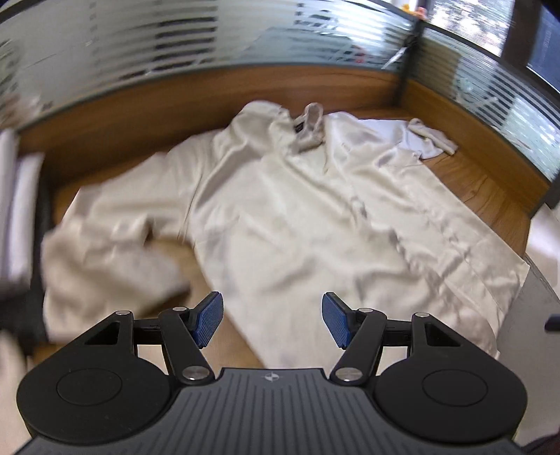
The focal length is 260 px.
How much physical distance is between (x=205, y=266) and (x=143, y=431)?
0.851 feet

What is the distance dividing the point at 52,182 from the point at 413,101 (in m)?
1.011

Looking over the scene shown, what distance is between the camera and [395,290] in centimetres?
29.8

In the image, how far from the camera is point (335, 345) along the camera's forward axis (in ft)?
0.821

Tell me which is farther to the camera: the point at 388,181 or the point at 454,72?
the point at 454,72

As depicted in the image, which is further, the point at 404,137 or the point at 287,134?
the point at 404,137

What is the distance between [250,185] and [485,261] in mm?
440

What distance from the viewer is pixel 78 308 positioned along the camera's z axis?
0.228 meters

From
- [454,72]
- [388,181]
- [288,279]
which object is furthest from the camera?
[454,72]

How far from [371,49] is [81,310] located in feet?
2.740

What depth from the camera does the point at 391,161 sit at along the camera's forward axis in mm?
501

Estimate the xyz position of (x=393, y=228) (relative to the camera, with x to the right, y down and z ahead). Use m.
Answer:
(0.184, -0.012, 0.381)

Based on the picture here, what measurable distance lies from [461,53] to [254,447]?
3.100ft

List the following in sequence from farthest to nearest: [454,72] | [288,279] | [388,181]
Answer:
1. [454,72]
2. [388,181]
3. [288,279]

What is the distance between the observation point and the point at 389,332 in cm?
8.8

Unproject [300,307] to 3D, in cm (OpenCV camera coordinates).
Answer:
(2.7, 7.6, 27.6)

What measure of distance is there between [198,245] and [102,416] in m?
0.273

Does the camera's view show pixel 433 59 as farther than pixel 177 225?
Yes

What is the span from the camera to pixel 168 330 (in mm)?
80

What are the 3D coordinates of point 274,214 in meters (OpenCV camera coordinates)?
(-0.001, -0.030, 0.358)

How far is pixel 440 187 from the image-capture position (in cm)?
47.5

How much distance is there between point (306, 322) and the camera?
26.5cm

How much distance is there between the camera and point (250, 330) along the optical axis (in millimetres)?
252
